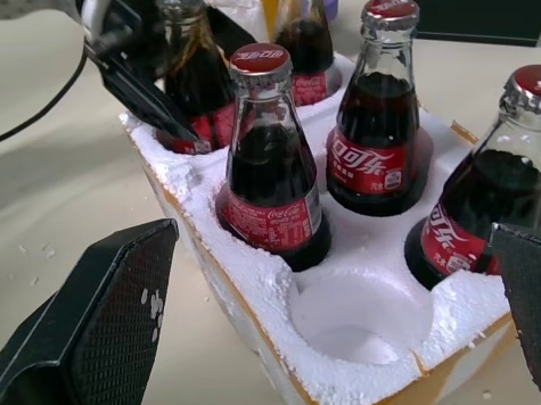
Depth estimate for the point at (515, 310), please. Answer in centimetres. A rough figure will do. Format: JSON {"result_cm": 9}
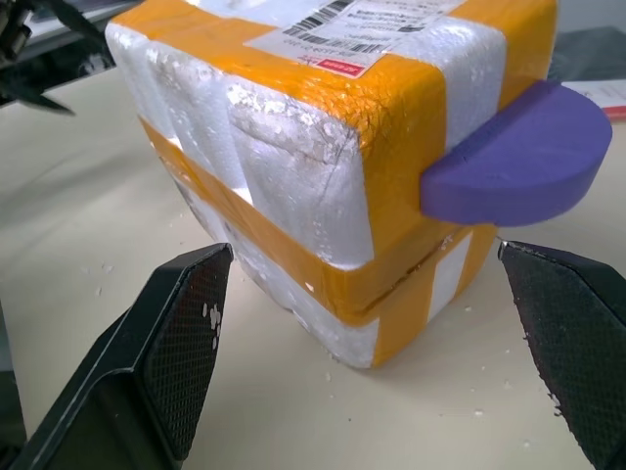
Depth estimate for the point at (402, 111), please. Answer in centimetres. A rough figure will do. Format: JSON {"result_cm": 11}
